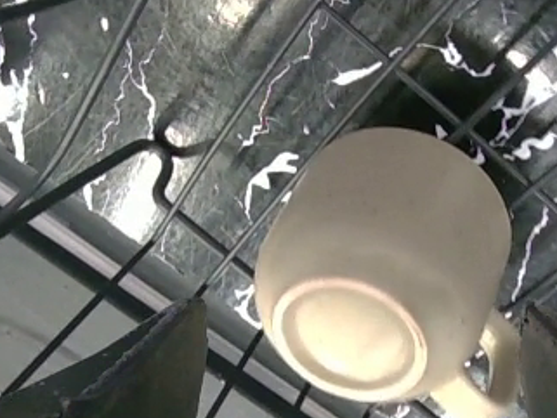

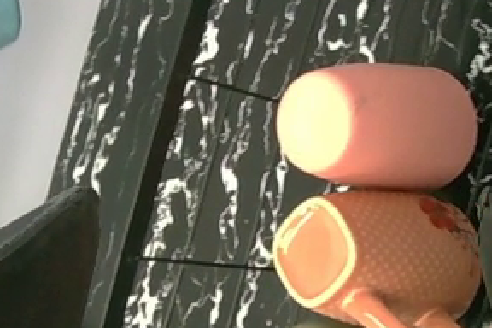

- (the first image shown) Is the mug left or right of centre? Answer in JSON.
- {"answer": "right"}
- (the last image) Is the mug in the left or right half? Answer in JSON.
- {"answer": "right"}
